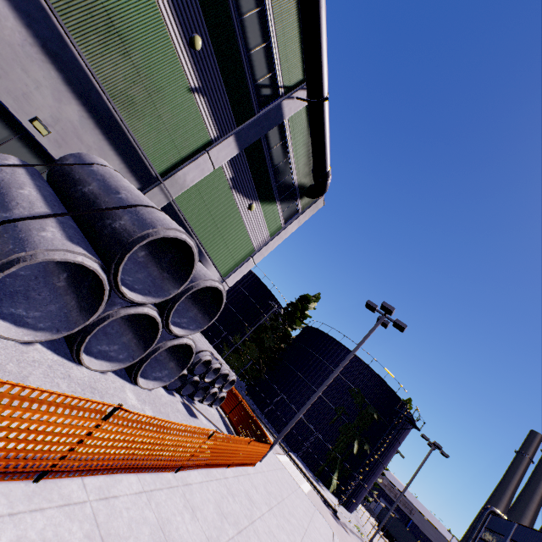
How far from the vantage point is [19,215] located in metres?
5.15

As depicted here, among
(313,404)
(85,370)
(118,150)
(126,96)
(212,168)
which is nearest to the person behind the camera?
(85,370)

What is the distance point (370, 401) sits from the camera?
2966 centimetres

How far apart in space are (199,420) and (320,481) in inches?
942

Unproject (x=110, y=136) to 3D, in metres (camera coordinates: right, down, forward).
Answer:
(-5.74, -4.80, 9.69)

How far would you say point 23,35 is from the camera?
7195 millimetres

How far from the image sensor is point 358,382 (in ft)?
99.3

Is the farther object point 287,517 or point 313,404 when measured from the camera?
point 313,404

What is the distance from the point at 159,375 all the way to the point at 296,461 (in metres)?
19.9

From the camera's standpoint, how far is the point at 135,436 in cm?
398

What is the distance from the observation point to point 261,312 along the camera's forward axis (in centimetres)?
4175

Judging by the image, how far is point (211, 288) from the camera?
29.1 feet

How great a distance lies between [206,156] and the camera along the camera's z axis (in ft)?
40.7

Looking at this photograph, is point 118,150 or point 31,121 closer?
point 31,121

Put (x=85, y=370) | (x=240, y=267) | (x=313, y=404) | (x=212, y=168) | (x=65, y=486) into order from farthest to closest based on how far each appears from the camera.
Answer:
(x=313, y=404) > (x=240, y=267) > (x=212, y=168) > (x=85, y=370) > (x=65, y=486)

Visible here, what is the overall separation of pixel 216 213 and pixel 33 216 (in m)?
10.0

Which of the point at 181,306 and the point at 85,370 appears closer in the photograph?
the point at 85,370

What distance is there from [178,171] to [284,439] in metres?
28.1

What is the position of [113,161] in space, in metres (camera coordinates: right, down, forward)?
(-5.91, -4.11, 10.15)

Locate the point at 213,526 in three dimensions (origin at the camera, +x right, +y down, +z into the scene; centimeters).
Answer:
(-115, 515, 546)

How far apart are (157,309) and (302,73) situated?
13706 mm

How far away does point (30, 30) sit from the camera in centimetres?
723

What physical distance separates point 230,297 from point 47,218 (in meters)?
35.7
